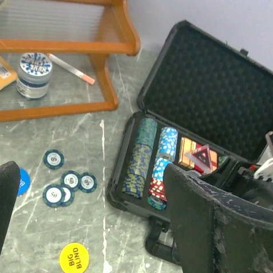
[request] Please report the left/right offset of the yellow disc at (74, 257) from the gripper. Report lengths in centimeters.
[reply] Left: 3.9 cm.
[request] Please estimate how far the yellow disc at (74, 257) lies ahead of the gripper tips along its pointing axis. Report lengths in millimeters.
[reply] 23 mm.
